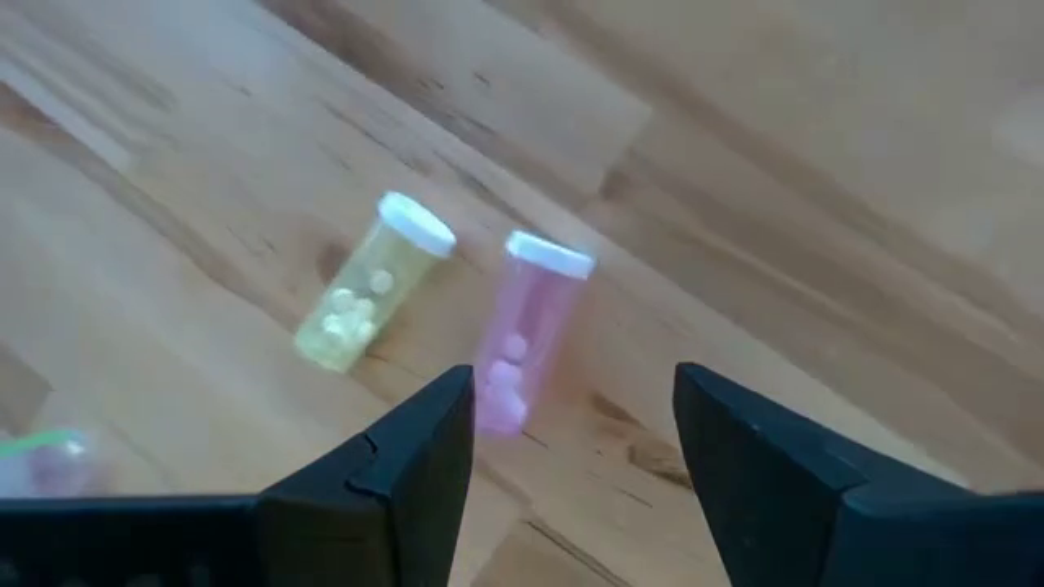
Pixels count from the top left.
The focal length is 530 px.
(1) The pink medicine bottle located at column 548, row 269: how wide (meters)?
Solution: 0.025 m
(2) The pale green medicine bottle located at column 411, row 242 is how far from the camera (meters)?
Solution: 0.178 m
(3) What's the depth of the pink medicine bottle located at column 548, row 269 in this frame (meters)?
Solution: 0.179 m
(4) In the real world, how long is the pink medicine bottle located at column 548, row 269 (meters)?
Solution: 0.070 m
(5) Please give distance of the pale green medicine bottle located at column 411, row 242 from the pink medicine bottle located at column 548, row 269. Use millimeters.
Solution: 47 mm
